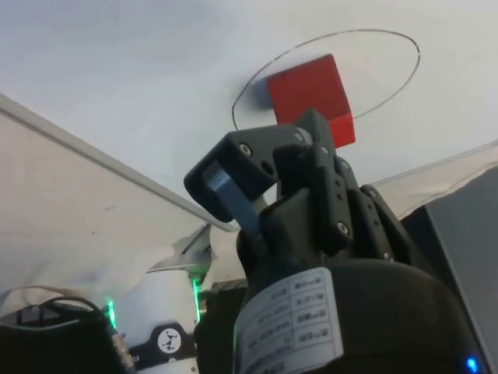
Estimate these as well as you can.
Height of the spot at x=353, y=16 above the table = 0 inches
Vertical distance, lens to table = 8 inches
